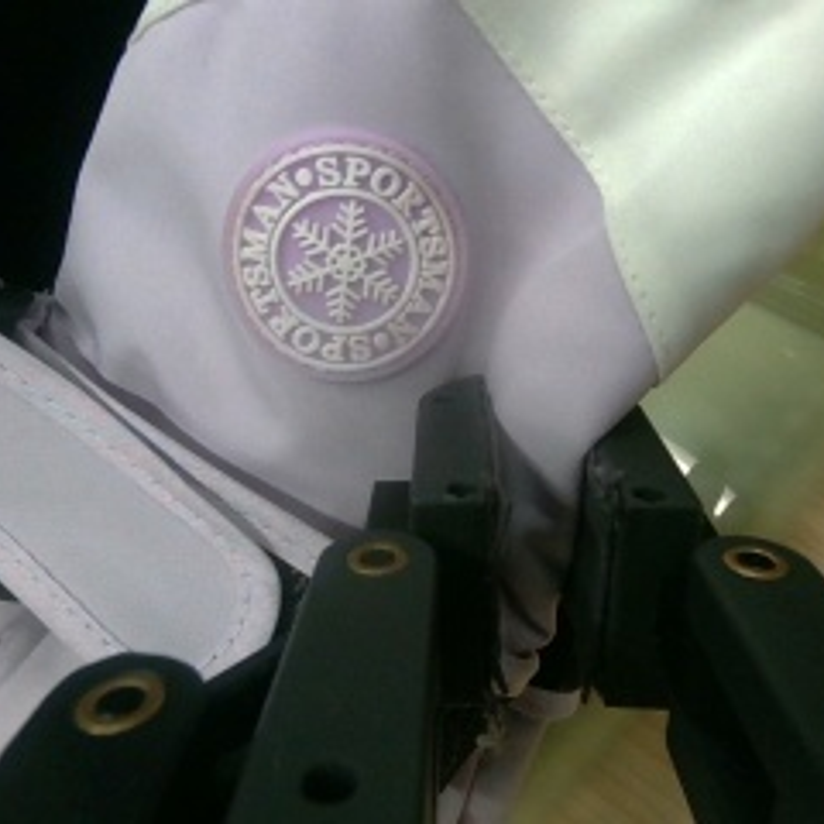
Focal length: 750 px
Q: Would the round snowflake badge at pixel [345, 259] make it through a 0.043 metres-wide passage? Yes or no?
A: yes
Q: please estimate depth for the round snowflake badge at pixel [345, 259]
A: about 0.089 metres
